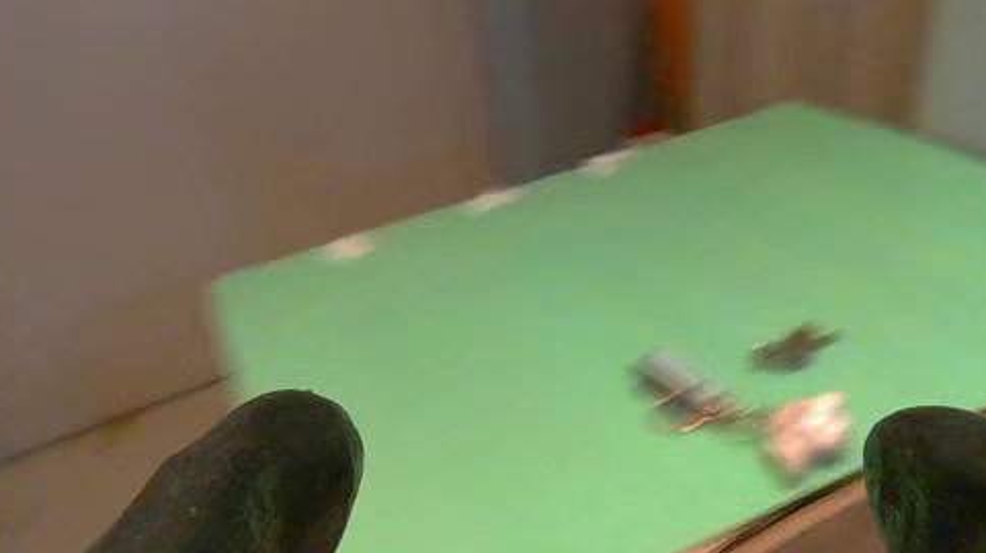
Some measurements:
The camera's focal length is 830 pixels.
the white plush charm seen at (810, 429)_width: 4.5 cm.
